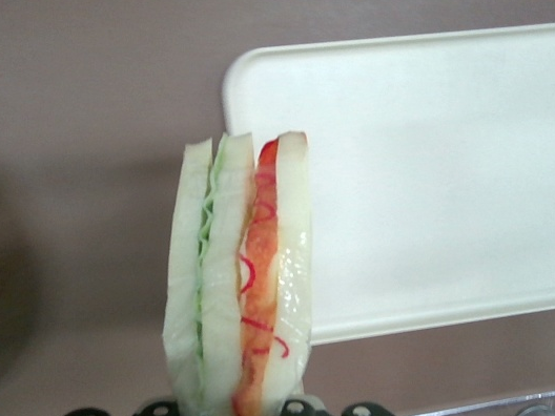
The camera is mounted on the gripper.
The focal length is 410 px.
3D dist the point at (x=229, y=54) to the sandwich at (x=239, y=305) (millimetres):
250
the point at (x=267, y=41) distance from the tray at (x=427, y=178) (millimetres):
178
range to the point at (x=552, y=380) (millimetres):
434
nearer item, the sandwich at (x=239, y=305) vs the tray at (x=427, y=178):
sandwich
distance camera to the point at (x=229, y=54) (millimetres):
321
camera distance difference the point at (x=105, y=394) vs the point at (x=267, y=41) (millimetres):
78
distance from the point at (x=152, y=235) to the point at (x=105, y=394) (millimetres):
176
